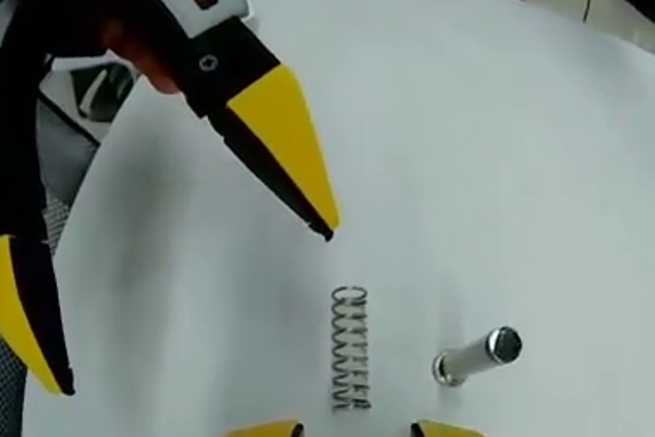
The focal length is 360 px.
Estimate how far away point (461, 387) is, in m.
0.150
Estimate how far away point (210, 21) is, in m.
0.081
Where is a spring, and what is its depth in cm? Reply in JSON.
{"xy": [348, 300], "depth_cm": 16.5}
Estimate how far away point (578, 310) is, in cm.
16.7
